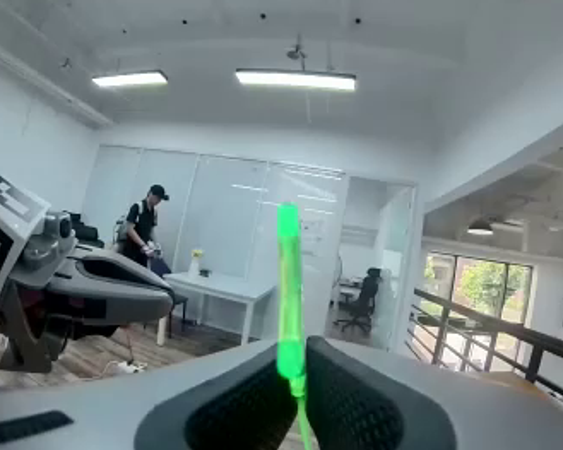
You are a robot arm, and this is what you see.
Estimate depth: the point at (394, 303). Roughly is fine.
around 301 cm
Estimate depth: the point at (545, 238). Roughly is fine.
around 375 cm
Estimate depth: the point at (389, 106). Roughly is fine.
around 320 cm
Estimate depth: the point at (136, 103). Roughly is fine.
around 410 cm
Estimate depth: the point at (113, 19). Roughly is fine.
around 267 cm
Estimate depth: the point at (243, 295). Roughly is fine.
around 237 cm
